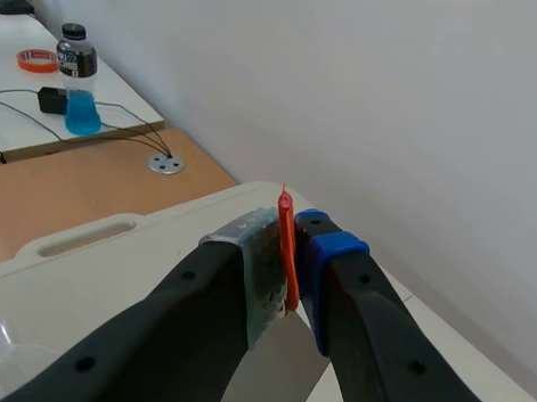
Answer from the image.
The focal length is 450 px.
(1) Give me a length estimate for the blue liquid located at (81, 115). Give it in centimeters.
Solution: approx. 9.2cm
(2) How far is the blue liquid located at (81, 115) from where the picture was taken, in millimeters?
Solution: approx. 932mm
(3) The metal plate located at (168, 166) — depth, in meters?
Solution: approx. 0.951m
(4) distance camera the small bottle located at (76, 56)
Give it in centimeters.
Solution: approx. 83.3cm
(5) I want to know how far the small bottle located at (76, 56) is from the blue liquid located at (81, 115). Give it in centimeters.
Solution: approx. 14.2cm
